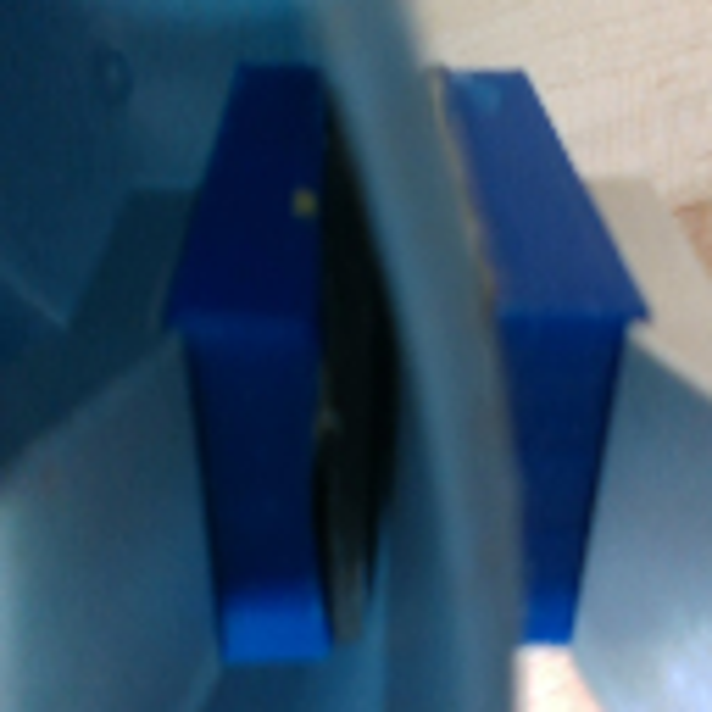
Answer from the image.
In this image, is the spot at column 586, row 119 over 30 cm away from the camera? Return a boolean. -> False
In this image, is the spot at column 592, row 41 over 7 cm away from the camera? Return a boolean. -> True
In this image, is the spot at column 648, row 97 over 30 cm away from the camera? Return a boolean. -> False
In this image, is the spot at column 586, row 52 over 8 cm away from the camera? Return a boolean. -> True
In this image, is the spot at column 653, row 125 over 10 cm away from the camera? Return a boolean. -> True
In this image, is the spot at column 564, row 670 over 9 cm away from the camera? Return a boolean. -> True
